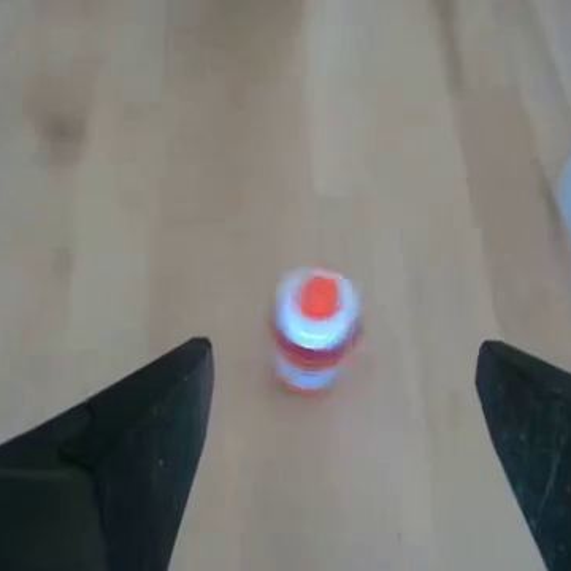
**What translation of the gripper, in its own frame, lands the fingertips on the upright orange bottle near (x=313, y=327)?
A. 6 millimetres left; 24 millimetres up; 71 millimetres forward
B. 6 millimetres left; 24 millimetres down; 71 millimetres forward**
B. 6 millimetres left; 24 millimetres down; 71 millimetres forward

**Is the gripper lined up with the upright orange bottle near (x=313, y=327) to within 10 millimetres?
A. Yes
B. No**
B. No

